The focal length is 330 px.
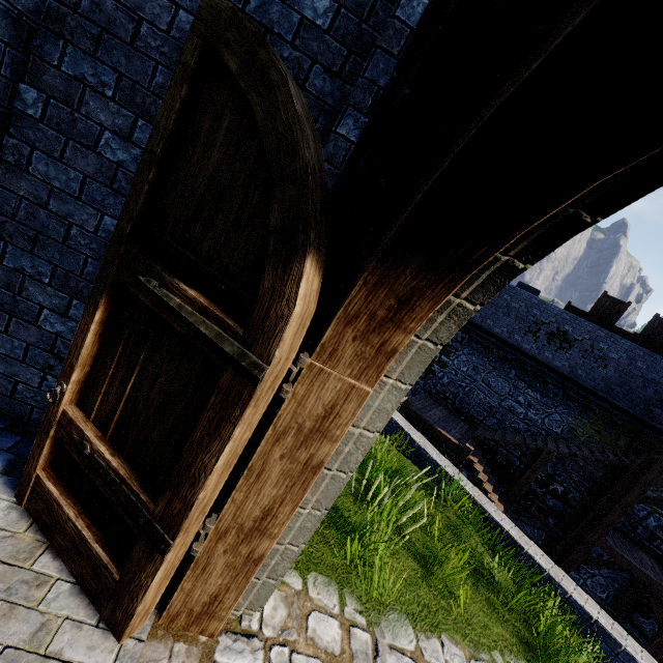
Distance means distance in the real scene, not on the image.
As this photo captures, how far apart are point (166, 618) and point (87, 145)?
3.39 metres

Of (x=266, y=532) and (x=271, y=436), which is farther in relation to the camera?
(x=266, y=532)

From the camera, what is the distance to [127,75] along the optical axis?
231 centimetres

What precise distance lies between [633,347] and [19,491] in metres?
19.4

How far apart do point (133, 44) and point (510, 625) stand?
22.0ft

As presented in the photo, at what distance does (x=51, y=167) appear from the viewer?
2445mm

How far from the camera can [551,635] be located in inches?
163

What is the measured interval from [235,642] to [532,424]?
58.2ft

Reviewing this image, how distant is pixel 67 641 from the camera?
6.44ft

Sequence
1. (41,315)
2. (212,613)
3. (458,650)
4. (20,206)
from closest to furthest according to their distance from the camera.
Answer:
(212,613), (20,206), (41,315), (458,650)

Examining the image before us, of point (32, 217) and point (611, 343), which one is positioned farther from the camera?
point (611, 343)

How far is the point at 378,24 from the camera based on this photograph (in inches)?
91.1

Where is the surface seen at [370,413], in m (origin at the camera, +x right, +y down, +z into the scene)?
(0.25, 0.53, 2.12)

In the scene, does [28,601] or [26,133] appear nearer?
[28,601]

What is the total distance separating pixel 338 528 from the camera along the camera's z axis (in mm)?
3770

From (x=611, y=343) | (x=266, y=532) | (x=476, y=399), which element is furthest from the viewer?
(x=476, y=399)

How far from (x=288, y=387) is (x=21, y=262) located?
8.29 ft

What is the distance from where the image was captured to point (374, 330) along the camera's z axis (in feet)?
5.62

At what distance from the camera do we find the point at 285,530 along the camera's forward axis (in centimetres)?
233

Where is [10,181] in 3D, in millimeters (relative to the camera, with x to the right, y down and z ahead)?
(-2376, -1110, 2457)

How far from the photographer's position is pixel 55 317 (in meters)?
2.76

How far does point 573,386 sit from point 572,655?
14.4 metres

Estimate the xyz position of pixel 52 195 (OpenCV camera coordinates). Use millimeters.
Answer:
(-2104, -1027, 2498)
